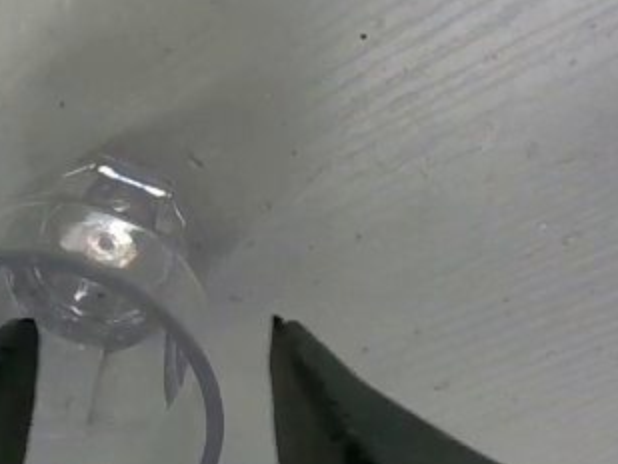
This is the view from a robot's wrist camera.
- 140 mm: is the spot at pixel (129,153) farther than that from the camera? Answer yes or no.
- Yes
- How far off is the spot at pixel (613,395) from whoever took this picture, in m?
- About 0.217 m
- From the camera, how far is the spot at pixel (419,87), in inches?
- About 7.1 in
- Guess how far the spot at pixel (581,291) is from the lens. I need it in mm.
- About 204 mm
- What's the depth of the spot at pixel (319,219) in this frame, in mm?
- About 192 mm
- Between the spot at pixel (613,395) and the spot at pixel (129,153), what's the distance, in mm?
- About 141 mm
